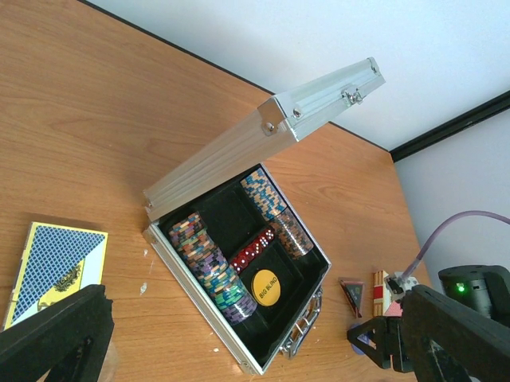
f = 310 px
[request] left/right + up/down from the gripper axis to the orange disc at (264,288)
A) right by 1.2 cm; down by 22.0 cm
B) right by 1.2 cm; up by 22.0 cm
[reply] A)
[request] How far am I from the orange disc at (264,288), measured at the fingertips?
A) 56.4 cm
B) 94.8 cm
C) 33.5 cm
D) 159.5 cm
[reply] C)
